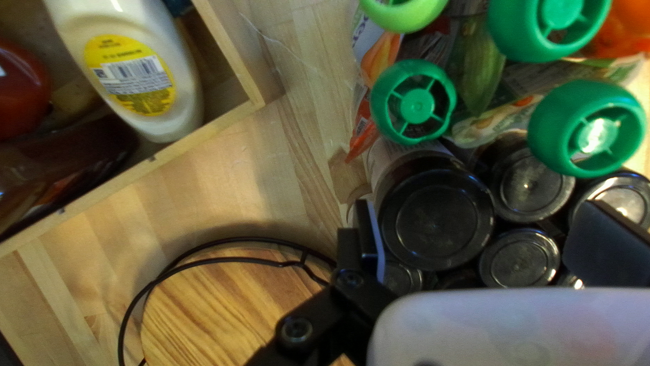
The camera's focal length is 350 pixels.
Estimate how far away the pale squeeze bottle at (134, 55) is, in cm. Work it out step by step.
Physical span ≈ 6.2 cm
Opposite edges: (90, 82), (177, 30)
Span in the image = √((177 - 90)² + (82 - 30)²) = 101 px
Depth = focal length · physical span / span in the image = 350 · 6.2 / 101 = 21.5 cm
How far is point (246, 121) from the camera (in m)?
0.282
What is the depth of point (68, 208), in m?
0.209
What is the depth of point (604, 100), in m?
0.110
